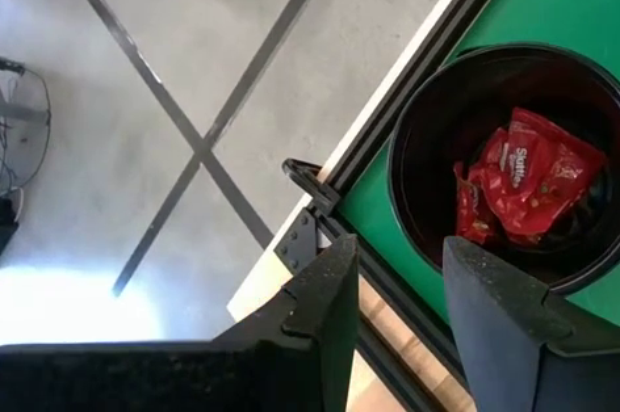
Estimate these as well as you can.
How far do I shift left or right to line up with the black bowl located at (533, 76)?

right: 10.0 cm

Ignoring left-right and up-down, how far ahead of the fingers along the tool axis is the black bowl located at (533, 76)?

about 18.7 cm

